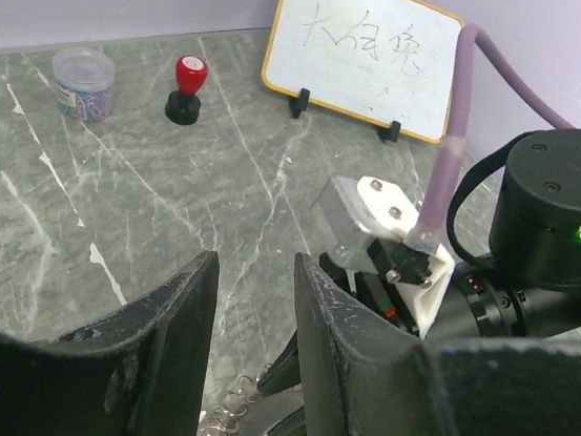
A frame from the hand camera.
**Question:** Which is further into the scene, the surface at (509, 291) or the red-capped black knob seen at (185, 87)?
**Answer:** The red-capped black knob seen at (185, 87) is the farther one.

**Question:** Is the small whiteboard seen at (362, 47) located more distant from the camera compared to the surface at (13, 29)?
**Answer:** Yes

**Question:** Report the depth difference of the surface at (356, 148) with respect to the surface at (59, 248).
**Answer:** My estimate is 0.244 metres.

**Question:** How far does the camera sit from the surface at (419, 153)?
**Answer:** Around 0.646 metres.

